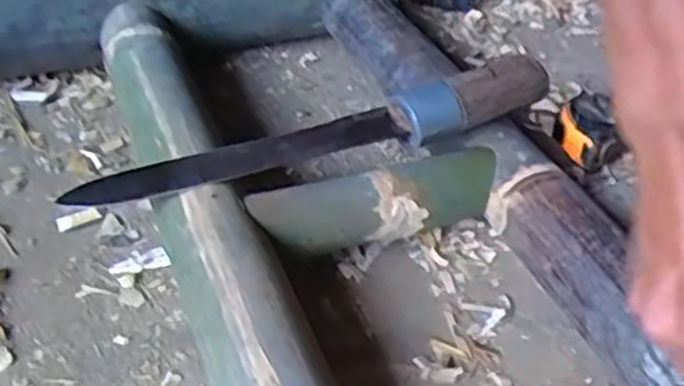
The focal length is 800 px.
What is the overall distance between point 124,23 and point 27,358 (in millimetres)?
290

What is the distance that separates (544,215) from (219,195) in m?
0.190

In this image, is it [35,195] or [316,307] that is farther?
[35,195]

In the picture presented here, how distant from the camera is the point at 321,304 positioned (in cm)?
49.0

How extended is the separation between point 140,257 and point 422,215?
18.4 centimetres

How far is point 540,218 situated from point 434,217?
6.8cm

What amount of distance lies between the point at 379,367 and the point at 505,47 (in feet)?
1.282

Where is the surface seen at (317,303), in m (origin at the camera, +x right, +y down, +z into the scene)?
(-0.015, 0.067, 0.491)

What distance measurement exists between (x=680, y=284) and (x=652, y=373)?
0.132 meters

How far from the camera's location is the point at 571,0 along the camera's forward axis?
0.795 metres

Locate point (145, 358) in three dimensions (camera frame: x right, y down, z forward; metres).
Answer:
(-0.111, 0.093, 0.457)

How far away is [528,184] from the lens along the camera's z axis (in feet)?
1.615

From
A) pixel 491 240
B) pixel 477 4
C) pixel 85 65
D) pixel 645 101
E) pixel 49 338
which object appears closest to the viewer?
pixel 645 101

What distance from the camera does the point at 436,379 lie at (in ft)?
1.454

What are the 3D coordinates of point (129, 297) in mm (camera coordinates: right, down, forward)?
(-129, 64, 492)

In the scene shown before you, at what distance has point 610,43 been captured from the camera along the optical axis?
11.64 inches

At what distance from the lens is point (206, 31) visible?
68.5cm

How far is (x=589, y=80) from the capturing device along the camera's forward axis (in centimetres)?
69.3

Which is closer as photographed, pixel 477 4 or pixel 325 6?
pixel 325 6

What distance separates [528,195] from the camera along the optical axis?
48.7 cm

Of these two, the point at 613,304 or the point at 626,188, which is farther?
the point at 626,188

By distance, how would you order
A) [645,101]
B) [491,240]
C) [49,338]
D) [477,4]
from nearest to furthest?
[645,101]
[49,338]
[491,240]
[477,4]

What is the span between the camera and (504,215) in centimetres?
49.8
